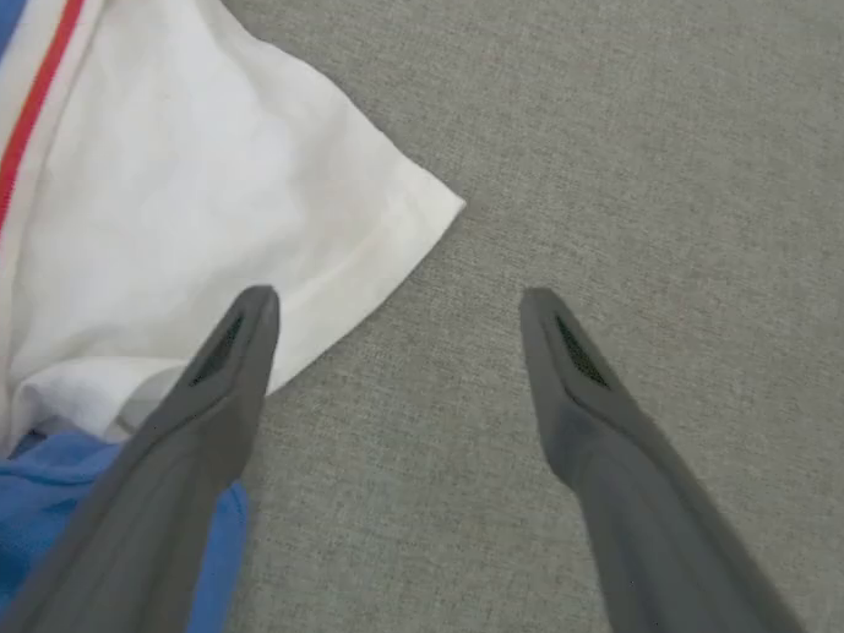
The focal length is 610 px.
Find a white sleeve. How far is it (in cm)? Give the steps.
Pixel: (226, 184)
Edges: (12, 393), (311, 68)
Size in pixels = sqrt((311 - 12)**2 + (393 - 68)**2) = 442 px
Physical size ~ 12.1 cm
Distance = focal length * physical size / size in pixels = 610 * 12.1 / 442 = 16.7 cm
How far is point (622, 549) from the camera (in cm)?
6.9
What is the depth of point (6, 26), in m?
0.17
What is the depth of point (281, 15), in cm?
19.8
